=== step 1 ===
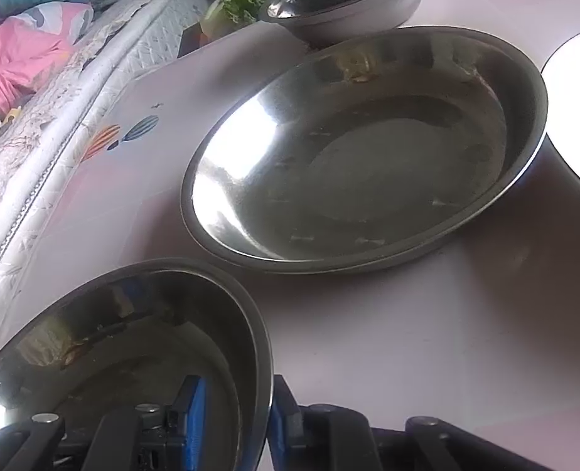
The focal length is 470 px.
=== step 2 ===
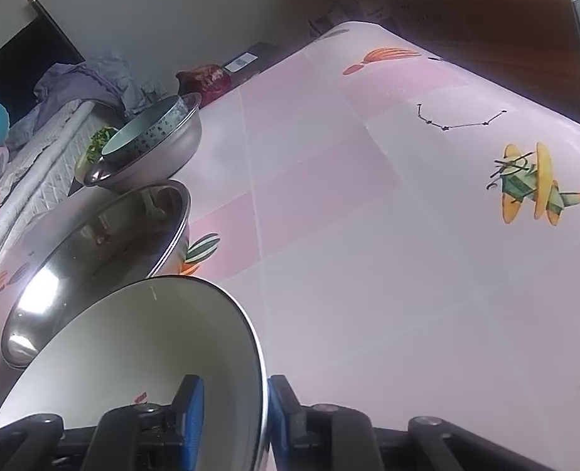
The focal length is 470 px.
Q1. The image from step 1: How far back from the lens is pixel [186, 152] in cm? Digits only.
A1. 37.4

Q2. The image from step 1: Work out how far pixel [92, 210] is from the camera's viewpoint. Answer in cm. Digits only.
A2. 38.3

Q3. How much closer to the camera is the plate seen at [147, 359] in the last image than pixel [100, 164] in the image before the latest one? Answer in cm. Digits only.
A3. 26.2

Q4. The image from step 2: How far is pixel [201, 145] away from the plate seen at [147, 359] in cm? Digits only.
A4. 38.9

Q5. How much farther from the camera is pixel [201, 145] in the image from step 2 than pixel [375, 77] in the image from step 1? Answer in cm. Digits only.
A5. 24.8

